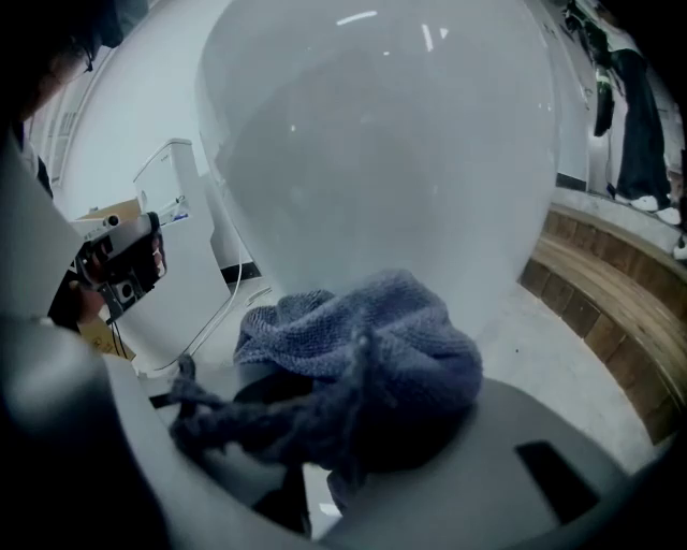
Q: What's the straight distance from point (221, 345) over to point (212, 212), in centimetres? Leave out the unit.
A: 61.2
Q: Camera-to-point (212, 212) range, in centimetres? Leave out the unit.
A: 61.0
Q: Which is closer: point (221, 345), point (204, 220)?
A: point (221, 345)
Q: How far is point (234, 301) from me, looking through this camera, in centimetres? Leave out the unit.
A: 61.3
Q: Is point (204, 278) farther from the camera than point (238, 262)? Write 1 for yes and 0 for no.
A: 0
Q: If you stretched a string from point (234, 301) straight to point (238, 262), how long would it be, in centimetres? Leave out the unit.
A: 23.0
